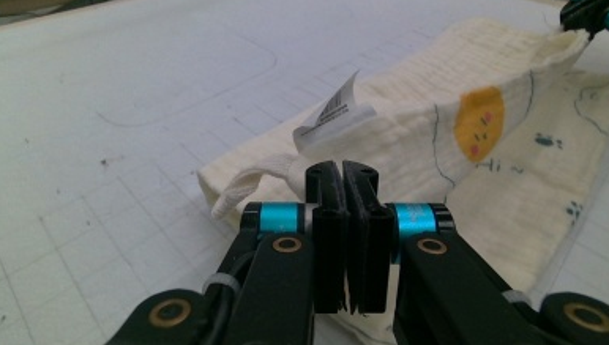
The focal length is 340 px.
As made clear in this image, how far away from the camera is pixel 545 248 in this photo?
162mm

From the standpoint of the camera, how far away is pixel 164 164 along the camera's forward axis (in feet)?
0.643

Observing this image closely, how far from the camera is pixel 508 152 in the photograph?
0.211 metres

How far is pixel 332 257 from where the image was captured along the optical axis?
78mm

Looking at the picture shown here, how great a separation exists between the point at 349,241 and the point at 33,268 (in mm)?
146

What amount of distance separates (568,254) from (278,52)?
0.248 meters

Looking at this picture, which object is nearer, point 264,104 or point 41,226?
point 41,226

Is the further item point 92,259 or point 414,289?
point 92,259

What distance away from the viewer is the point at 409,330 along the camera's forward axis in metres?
0.072

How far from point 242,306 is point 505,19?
0.434 meters

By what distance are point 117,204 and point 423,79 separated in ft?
0.715

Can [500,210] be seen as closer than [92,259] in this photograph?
No

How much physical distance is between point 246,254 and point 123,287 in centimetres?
9.6

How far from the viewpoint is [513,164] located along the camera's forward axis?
203mm

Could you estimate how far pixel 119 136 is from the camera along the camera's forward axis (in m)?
0.213

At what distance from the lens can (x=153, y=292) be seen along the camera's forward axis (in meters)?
0.142

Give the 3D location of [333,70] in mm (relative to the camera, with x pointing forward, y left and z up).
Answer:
(279, -24, 83)

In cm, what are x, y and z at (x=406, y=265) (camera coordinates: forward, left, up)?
(7.1, -2.1, -1.9)

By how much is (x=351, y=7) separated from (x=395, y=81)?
0.175 metres

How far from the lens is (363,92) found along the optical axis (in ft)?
0.800

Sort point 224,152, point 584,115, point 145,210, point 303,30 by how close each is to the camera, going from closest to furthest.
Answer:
1. point 145,210
2. point 224,152
3. point 584,115
4. point 303,30

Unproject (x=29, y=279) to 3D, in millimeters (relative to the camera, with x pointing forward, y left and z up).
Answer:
(144, 117, -46)

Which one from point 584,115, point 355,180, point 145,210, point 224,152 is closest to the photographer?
point 355,180
